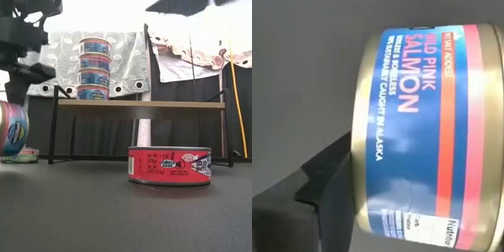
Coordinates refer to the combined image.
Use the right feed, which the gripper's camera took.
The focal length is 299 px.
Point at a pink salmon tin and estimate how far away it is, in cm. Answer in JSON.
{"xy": [436, 136], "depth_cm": 8.0}
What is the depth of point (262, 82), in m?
0.187
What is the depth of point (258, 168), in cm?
20.0
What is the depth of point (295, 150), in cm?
19.4
